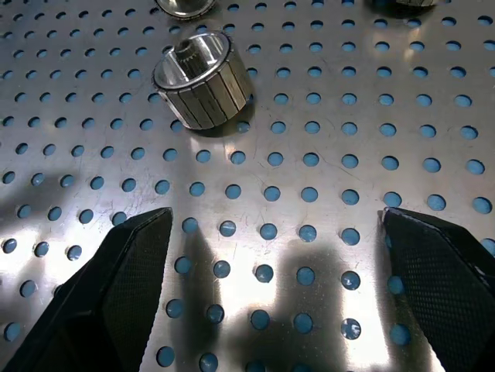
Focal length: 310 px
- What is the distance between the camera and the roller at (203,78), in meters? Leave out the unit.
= 0.114
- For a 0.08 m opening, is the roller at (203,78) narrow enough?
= yes
